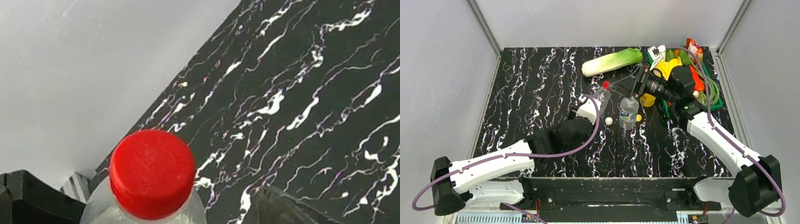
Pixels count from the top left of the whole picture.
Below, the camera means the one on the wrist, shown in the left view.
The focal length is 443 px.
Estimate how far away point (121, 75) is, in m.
0.807
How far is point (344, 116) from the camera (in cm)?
49.8
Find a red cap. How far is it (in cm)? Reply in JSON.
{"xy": [151, 173], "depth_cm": 15.9}
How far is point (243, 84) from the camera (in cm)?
64.9
